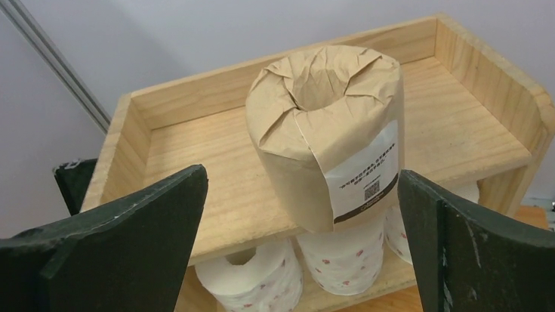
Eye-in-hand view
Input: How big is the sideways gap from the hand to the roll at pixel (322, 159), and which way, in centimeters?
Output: 1 centimeter right
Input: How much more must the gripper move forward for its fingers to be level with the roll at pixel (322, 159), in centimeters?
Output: 3 centimeters
